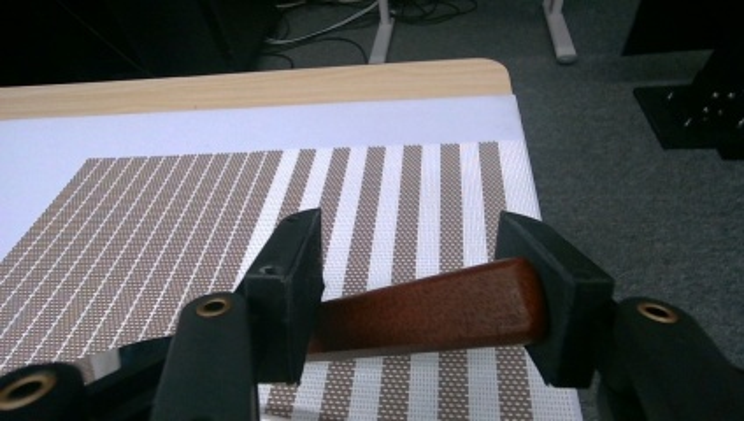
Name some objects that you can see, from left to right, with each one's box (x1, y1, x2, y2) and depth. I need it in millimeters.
1. striped woven placemat: [0, 142, 581, 419], 214 mm
2. white table leg: [368, 0, 395, 65], 1618 mm
3. white table leg: [544, 0, 577, 65], 1518 mm
4. black metal stand base: [633, 86, 744, 160], 1229 mm

